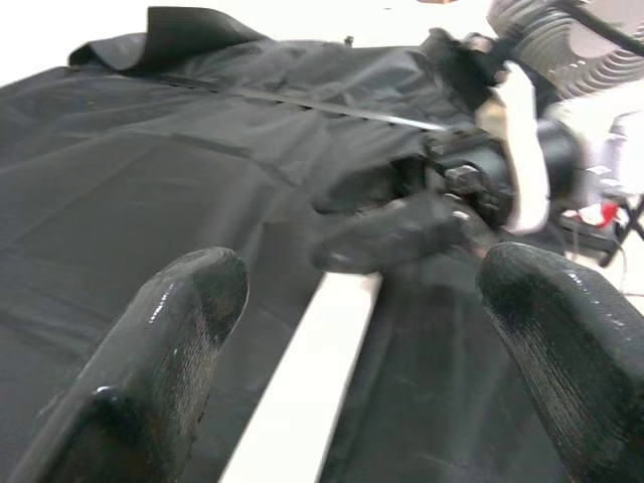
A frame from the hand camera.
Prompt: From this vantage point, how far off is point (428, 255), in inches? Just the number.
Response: 7.7

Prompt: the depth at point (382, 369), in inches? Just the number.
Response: 7.4

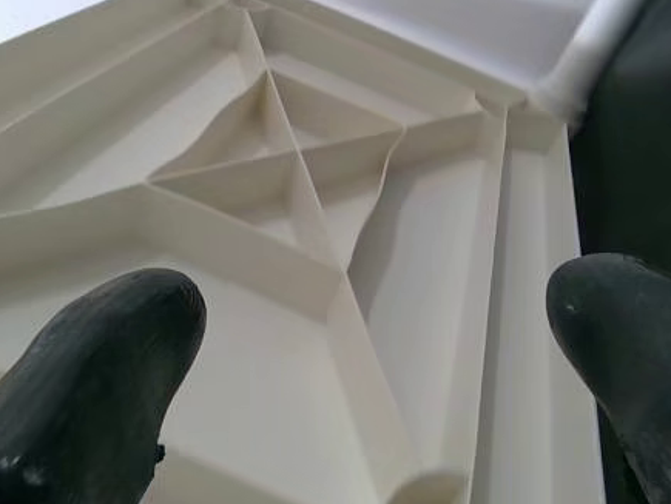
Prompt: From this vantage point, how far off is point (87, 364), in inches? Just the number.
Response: 2.7

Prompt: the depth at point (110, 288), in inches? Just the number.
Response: 3.3

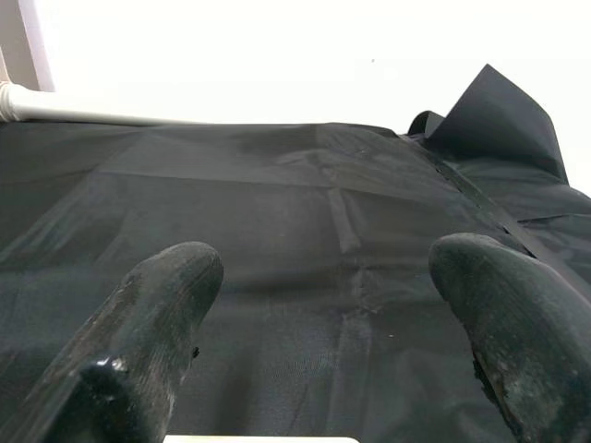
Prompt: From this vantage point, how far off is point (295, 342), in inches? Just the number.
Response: 6.8

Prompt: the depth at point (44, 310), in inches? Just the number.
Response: 6.4

